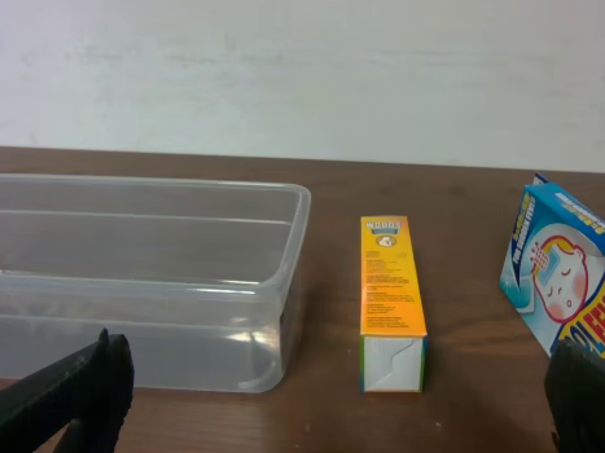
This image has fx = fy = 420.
to get centred horizontally in the frame, the blue box at <596, 295> needs to go left.
The yellow box at <391, 321> is placed, relative to the blue box at <596, 295>, to the left in this shot.
